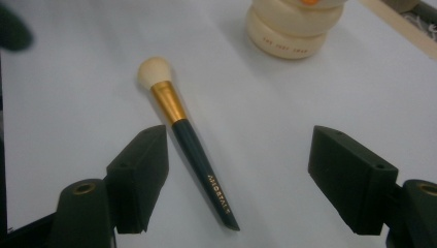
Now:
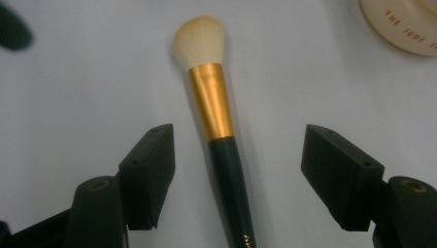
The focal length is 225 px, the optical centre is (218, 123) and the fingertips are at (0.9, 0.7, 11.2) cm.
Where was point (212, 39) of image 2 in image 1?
[162, 67]
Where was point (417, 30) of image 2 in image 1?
[283, 44]
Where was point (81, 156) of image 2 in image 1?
[77, 160]
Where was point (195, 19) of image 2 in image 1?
[149, 59]
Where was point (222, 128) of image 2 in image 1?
[177, 113]
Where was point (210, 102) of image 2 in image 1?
[168, 102]
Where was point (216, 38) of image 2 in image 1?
[165, 67]
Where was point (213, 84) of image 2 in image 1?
[167, 91]
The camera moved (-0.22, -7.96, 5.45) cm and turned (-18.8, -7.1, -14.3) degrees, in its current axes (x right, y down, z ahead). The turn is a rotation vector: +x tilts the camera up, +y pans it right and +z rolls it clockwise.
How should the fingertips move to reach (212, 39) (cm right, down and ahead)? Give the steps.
Match in image 1: (162, 67)
Lens distortion: small
Corrected for the turn = (162, 67) rotated by (18.8, 7.1, 14.3) degrees = (212, -30)
Shift in y = -30 − 39 = -69 px
Pixels from centre = -30 − 123 = -153 px
Depth = (focal length × move down − pixels from centre × move ahead) ÷ shift = (225 × (-7.96) − (-153) × 5.45) ÷ (-69) = (-1791 − (-833.85)) ÷ (-69) = -957.15 ÷ (-69) = 13.9 cm
Right of the camera = (x − centre x) × depth ÷ focal length = (212 − 218) × 13.9 ÷ 225 = -0.4 cm
Down from the camera = (y − centre y) × depth ÷ focal length = (39 − 123) × 13.9 ÷ 225 = -5.2 cm
From the fingertips = (right, down, depth) − fingertips = (-0.4, -5.2, 13.9) − (0.9, 0.7, 11.2) = (-1.3, -5.9, 2.7) cm
If I closed now, would that point be between the fingertips? no
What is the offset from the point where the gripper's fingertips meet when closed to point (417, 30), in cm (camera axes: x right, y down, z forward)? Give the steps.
Match in image 1: (283, 44)
Lens distortion: small
Corrected for the turn = (283, 44) rotated by (18.8, 7.1, 14.3) degrees = (363, -32)
Shift in y = -32 − 30 = -62 px
Pixels from centre = -32 − 123 = -155 px
Depth = (focal length × move down − pixels from centre × move ahead) ÷ shift = (225 × (-7.96) − (-155) × 5.45) ÷ (-62) = (-1791 − (-844.75)) ÷ (-62) = -946.25 ÷ (-62) = 15.3 cm
Right of the camera ≈ 13.7 cm
Down from the camera ≈ -6.4 cm
From the fingertips = (right, down, depth) − fingertips = (13.7, -6.4, 15.3) − (0.9, 0.7, 11.2) = (12.8, -7.1, 4.1) cm
If I closed now, would that point be between the fingertips? no
